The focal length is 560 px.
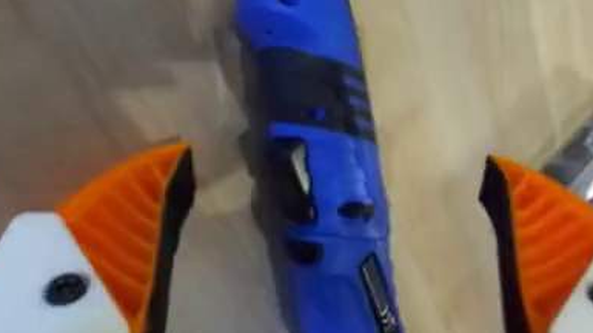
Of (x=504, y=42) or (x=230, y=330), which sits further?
(x=504, y=42)

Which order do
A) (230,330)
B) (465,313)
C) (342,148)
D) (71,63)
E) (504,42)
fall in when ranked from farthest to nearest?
(465,313)
(504,42)
(230,330)
(342,148)
(71,63)

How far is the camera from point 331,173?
20.4 cm

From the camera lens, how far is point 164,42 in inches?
7.75

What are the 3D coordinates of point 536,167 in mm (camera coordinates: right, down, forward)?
(157, 1, 360)

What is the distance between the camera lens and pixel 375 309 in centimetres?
22.3

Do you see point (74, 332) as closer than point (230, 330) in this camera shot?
Yes

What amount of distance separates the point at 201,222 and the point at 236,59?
0.065 meters

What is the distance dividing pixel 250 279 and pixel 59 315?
0.447 feet

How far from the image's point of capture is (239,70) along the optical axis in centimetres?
21.6

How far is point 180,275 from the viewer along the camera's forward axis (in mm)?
226

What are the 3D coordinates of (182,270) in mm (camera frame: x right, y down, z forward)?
(-44, 41, 226)

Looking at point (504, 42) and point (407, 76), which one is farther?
point (504, 42)

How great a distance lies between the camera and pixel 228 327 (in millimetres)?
246

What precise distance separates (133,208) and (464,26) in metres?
0.203

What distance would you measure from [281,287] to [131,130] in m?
0.102

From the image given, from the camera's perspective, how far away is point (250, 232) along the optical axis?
0.240 meters

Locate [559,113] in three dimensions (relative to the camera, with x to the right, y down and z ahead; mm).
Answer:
(174, -35, 361)

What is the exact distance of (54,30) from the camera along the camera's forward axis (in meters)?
0.176

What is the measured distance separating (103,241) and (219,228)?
9.1 centimetres

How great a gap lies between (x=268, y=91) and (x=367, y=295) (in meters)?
0.088

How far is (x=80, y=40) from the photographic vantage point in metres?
0.181

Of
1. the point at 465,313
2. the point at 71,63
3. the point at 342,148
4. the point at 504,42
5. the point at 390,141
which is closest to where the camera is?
the point at 71,63
